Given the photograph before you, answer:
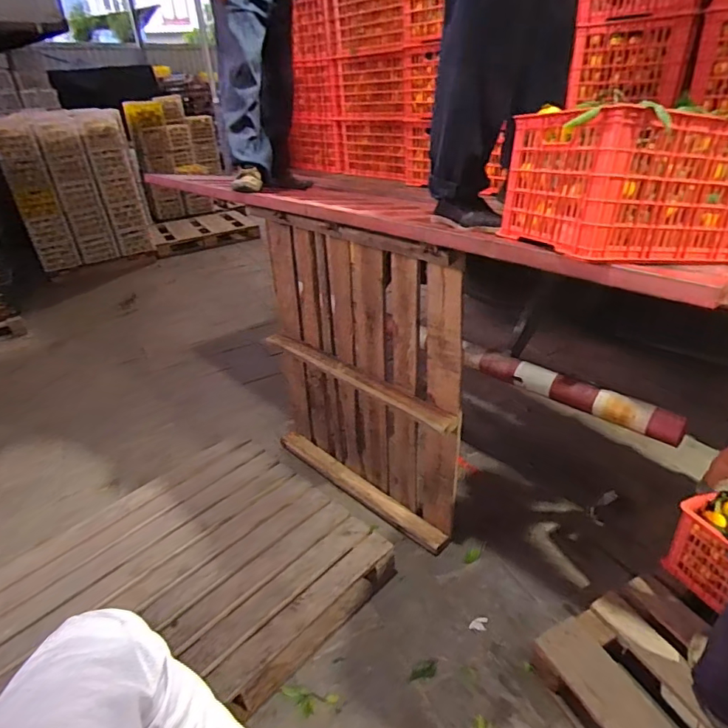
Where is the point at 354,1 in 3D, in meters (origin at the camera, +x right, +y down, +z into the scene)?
(-0.042, -1.521, 2.022)

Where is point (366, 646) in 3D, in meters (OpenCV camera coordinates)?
(0.008, 0.895, 1.526)

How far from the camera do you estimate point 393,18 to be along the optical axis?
1.863m

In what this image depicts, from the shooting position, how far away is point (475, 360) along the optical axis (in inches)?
80.97

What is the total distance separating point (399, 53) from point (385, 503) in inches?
71.22

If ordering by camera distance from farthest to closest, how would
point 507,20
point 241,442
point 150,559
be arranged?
point 241,442 → point 150,559 → point 507,20

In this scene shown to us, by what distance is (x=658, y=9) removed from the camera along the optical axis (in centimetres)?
128.6

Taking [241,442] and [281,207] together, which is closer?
[281,207]

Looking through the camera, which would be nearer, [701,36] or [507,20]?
[507,20]

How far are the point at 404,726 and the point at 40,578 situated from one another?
1.357 m

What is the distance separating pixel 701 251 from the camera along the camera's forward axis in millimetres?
1002

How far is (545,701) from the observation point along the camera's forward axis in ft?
4.497

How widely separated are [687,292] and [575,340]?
1.463 m

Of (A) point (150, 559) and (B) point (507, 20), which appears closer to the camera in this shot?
(B) point (507, 20)

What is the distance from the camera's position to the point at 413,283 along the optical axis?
1499mm

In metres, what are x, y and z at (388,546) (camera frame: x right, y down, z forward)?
(0.087, 0.646, 1.702)

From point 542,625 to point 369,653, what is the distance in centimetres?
56.2

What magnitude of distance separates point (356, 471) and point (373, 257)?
1.094 meters

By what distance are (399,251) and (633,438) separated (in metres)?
1.674

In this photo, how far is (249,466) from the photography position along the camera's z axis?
2125 millimetres

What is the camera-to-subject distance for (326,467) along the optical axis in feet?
7.552

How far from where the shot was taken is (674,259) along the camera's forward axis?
989 millimetres

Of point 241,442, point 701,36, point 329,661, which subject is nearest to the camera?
point 701,36
